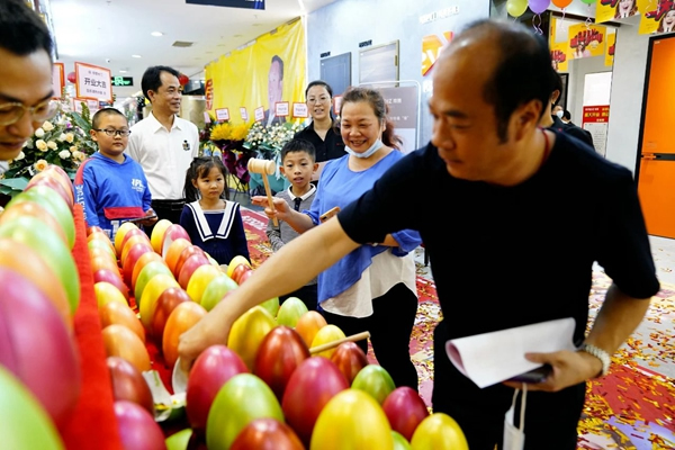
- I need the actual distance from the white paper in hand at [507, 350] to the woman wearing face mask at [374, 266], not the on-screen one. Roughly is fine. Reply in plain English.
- Roughly 4 feet.
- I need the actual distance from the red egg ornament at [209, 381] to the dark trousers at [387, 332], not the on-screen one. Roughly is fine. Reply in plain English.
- Roughly 5 feet.
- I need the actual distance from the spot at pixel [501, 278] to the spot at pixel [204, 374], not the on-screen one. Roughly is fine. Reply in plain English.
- Roughly 2 feet.
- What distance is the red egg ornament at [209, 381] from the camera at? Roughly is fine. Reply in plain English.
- That's 4 feet.
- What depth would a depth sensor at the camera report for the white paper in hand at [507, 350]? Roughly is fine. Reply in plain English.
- Estimated at 4 feet.
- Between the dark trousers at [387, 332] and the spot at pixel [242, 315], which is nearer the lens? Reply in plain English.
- The spot at pixel [242, 315] is in front.
